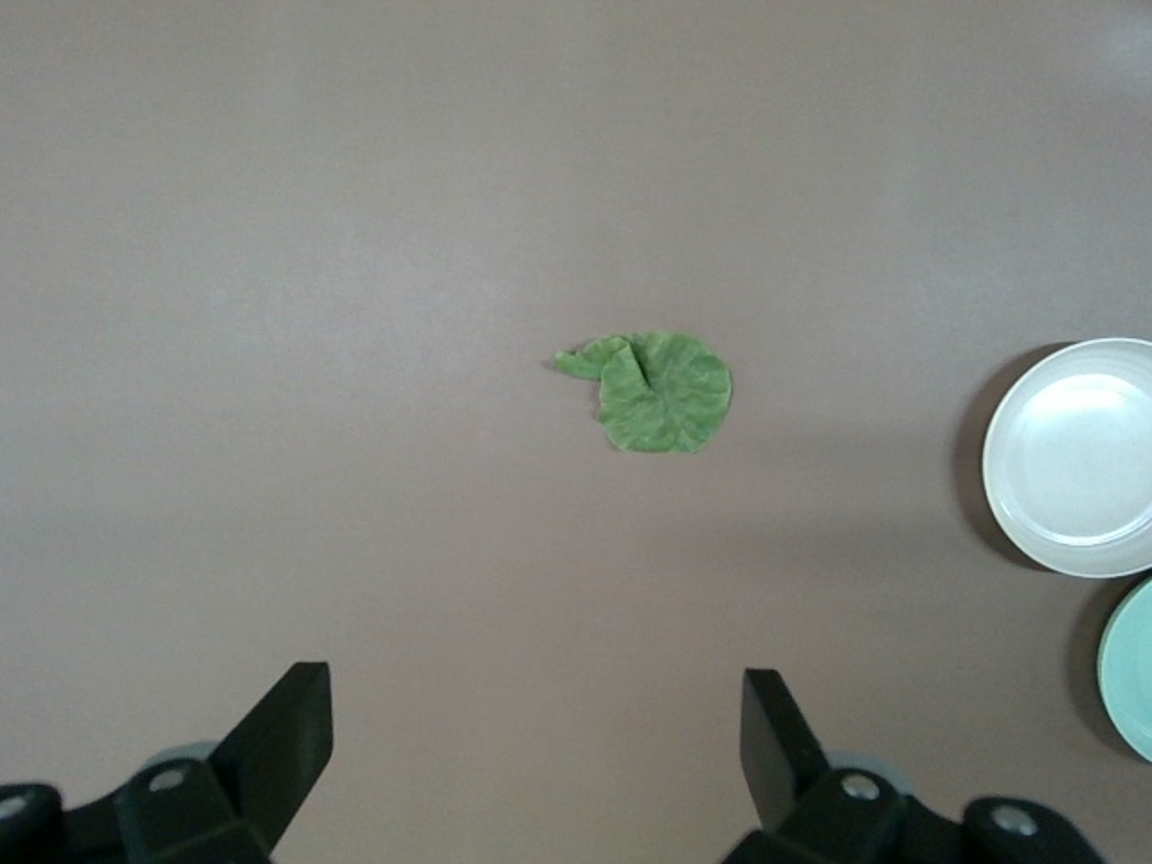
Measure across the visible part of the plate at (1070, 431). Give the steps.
Physical span ≈ 18.8 cm
Opposite edges: (1067, 348), (1067, 573)
Span in the image = 573 − 348 = 225 px
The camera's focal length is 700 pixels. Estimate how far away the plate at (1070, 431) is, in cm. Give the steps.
Distance from the camera = focal length × physical span / span in the image = 700 × 18.8 / 225 = 58.5 cm
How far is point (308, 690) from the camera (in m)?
0.137
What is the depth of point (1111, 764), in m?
0.614
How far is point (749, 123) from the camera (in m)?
0.566
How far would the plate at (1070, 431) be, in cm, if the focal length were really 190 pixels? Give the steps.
Distance from the camera = focal length × physical span / span in the image = 190 × 18.8 / 225 = 15.9 cm
